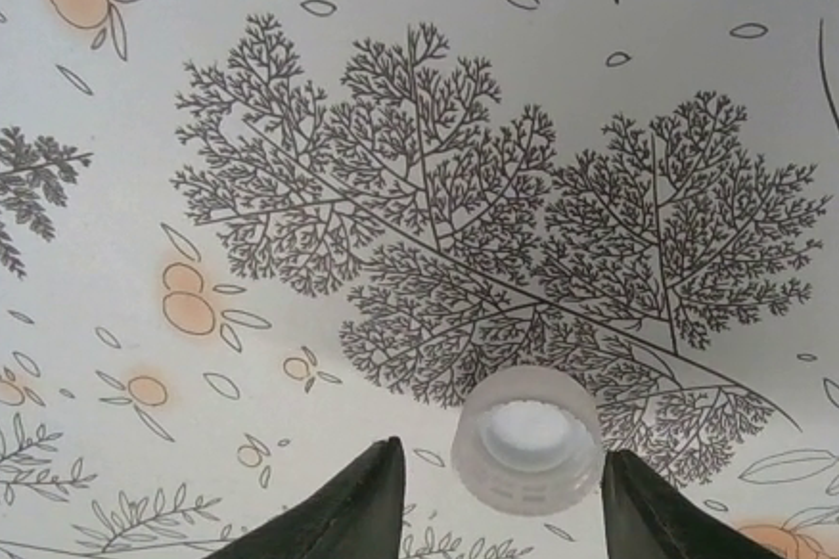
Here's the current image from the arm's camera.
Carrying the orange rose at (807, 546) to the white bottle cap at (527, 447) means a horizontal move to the left in the frame.
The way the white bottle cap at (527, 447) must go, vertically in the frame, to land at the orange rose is down.
